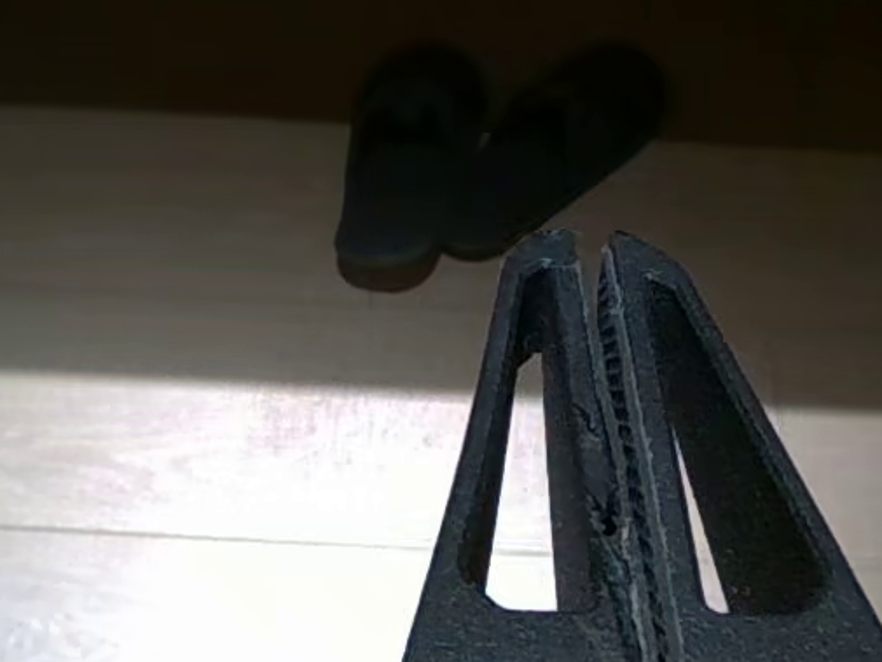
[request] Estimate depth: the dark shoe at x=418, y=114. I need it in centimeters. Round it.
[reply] Looks like 92 centimeters.
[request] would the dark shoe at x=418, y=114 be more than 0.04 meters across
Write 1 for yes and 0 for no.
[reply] 1
